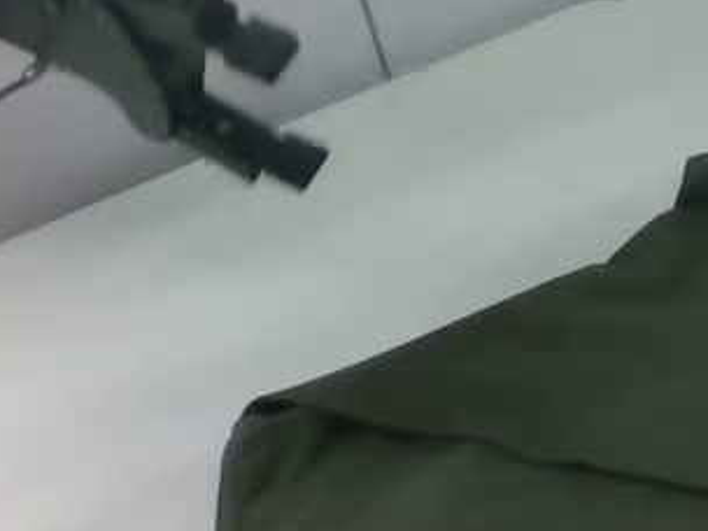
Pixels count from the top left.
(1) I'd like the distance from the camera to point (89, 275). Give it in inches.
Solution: approximately 31.2 inches
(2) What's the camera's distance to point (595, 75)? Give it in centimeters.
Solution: approximately 81.9 centimeters
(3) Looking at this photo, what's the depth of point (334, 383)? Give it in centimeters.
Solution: approximately 58.9 centimeters
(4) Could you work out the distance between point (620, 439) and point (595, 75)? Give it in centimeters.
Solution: approximately 36.5 centimeters
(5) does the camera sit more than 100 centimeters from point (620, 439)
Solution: no
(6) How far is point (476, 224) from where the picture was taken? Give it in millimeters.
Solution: approximately 698 millimeters
